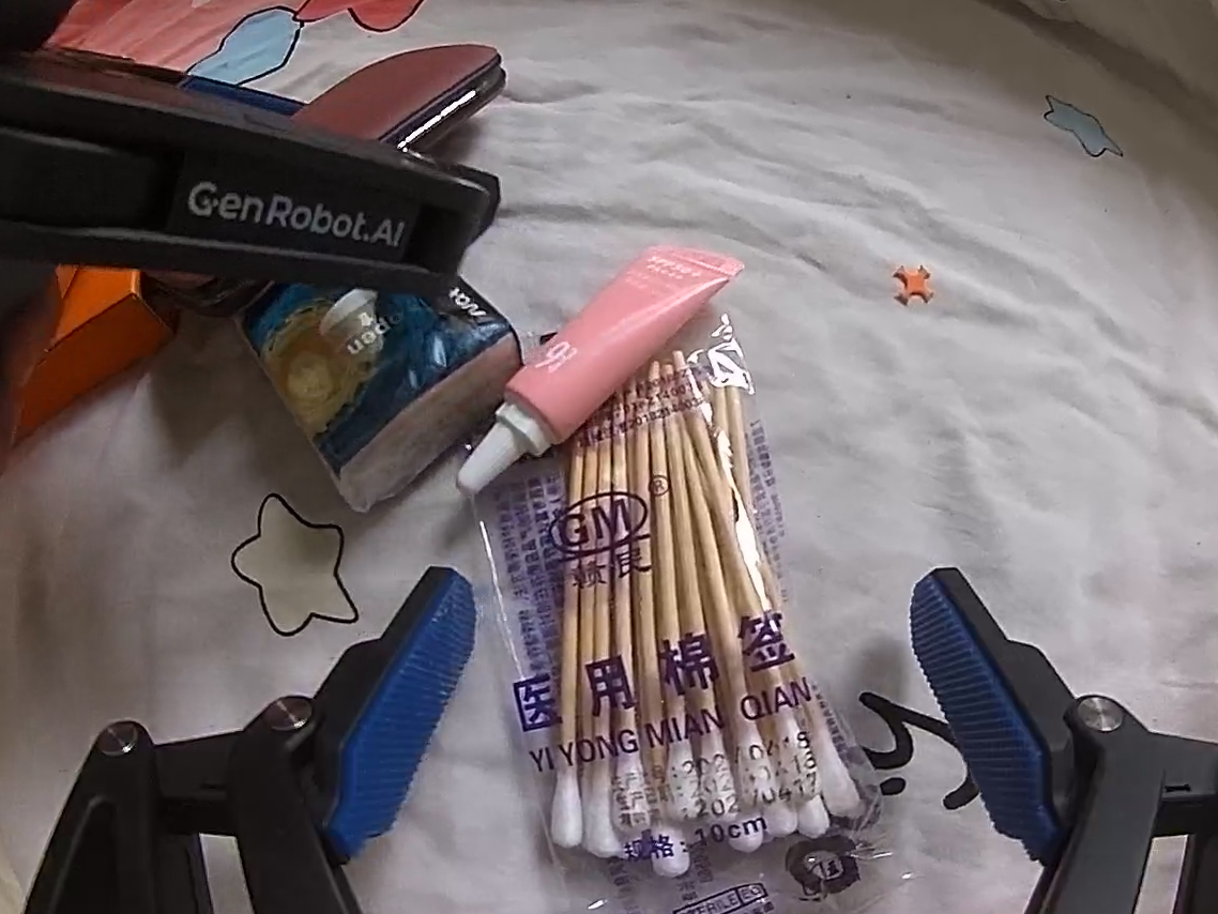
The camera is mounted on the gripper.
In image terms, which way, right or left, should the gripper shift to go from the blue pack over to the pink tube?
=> Right.
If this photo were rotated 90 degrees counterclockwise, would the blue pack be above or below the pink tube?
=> Below.
